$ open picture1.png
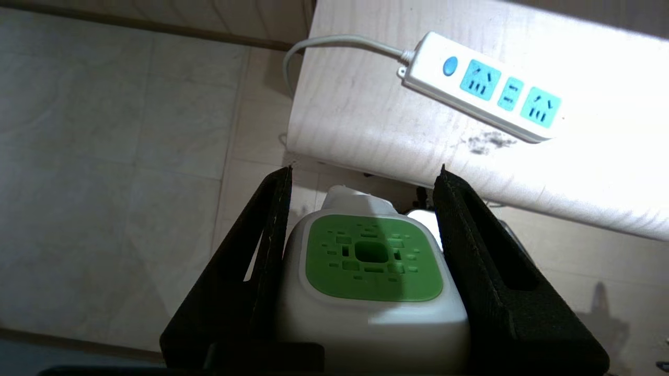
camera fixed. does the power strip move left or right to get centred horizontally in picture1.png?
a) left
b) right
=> a)
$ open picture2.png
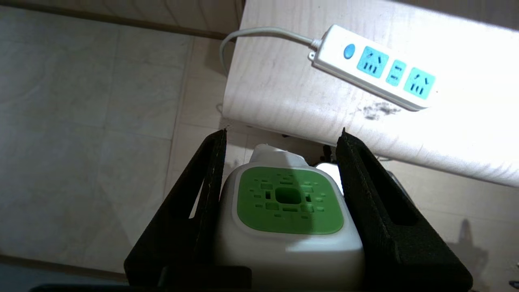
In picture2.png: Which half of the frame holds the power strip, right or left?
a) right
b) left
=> a)
